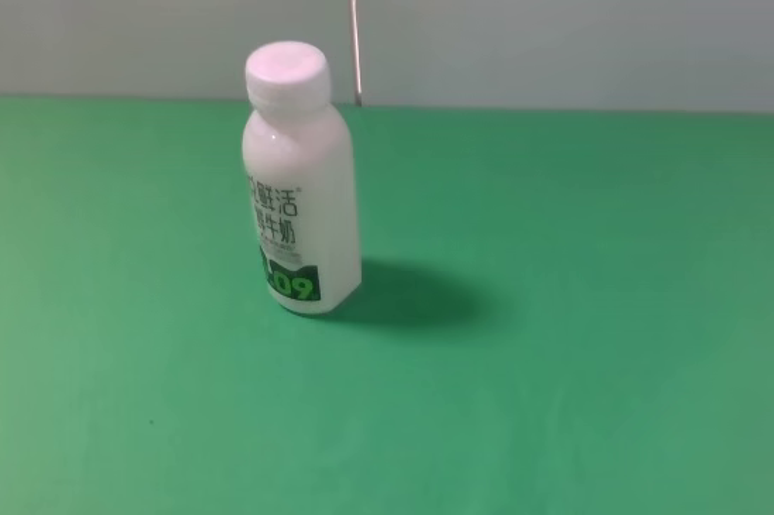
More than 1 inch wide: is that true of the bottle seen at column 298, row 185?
Yes
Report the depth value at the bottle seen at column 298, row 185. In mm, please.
It's roughly 435 millimetres from the lens.
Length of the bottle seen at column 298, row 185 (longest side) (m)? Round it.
around 0.15 metres
